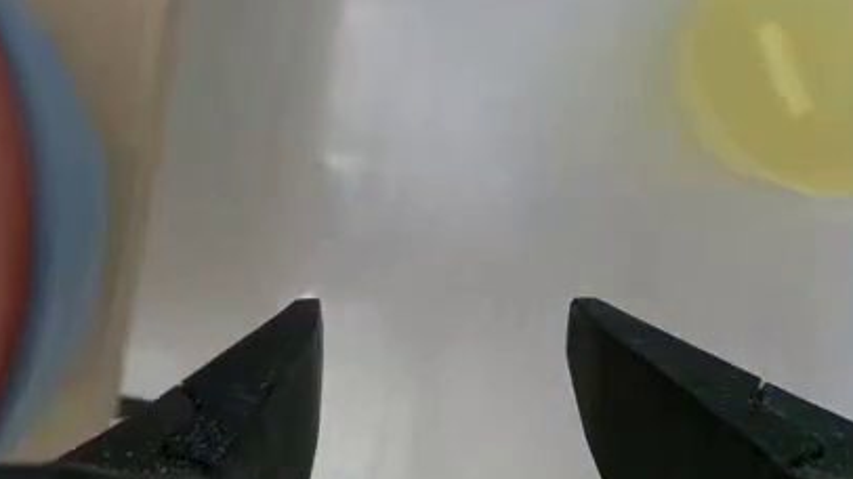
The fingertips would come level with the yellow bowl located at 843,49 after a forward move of 0.229 m.
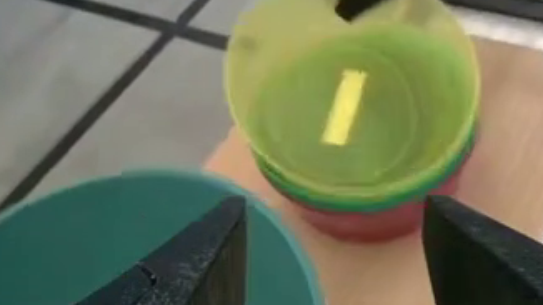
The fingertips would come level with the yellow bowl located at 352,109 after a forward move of 0.159 m.
